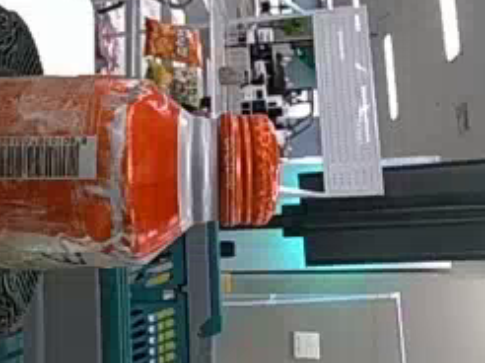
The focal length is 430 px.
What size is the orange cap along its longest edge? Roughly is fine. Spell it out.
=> thirty-seven millimetres
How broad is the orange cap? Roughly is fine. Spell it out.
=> nineteen millimetres
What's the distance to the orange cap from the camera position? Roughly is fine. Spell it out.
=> one hundred forty-two millimetres
